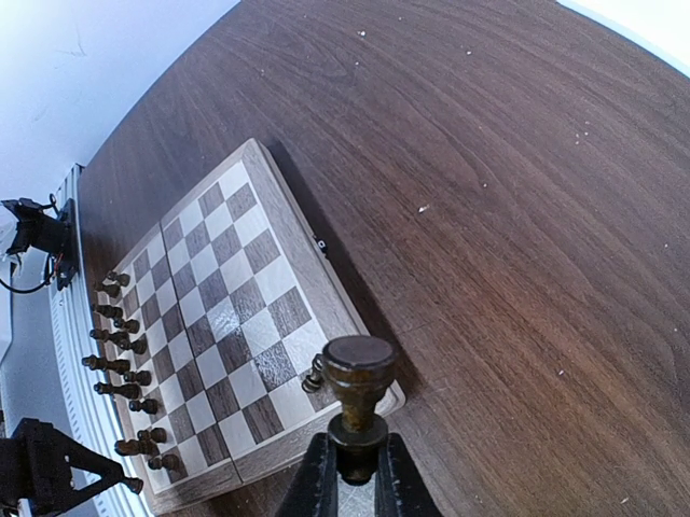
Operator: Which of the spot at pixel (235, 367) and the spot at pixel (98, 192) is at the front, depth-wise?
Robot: spot at pixel (235, 367)
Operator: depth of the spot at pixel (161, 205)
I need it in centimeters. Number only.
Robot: 42.5
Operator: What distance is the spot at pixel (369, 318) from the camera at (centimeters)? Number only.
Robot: 27.1
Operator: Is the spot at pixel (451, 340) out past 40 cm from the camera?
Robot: Nope
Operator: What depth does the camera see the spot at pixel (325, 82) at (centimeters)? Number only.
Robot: 37.5
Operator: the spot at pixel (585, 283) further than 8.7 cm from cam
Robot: Yep
